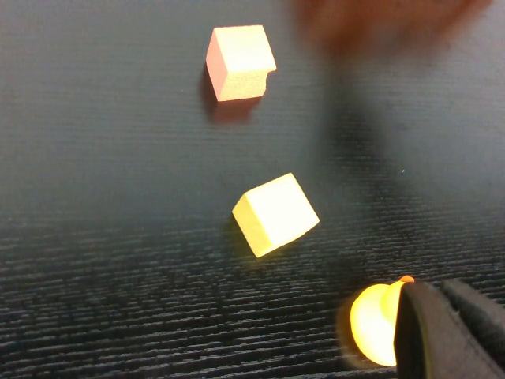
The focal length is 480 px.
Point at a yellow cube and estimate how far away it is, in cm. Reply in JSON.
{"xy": [276, 214], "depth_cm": 29.6}
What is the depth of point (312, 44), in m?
0.409
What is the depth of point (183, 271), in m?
0.302
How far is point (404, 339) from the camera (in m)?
0.107
